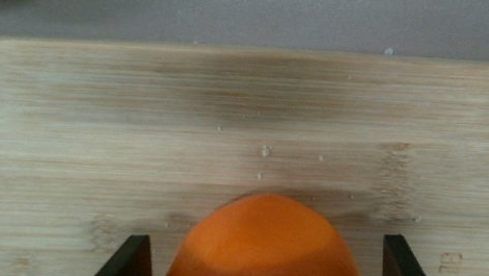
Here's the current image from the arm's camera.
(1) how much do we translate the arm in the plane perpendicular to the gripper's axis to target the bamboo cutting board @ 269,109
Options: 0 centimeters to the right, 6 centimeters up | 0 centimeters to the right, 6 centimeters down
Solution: 0 centimeters to the right, 6 centimeters up
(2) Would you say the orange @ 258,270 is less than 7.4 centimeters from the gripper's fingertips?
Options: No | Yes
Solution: Yes
